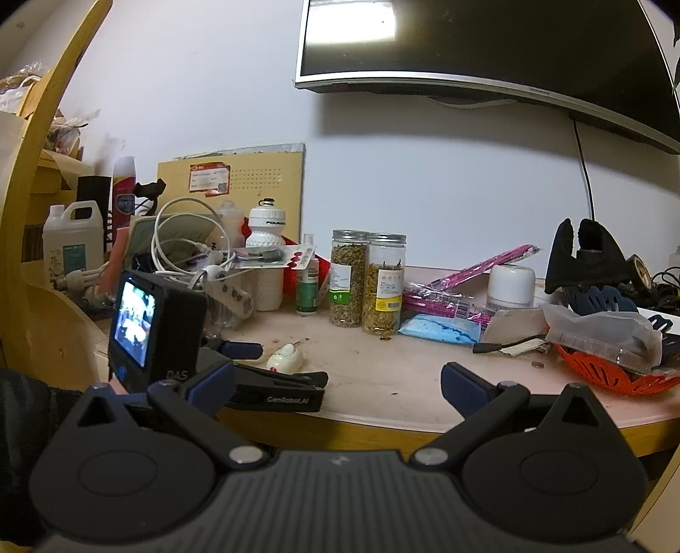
the surface at x=251, y=96 range from camera:
650 millimeters
monitor pixel:
x=488, y=42
depth reading for the gadget at pixel x=285, y=358:
321 millimeters
measured depth of the surface at x=294, y=356:
331 millimeters
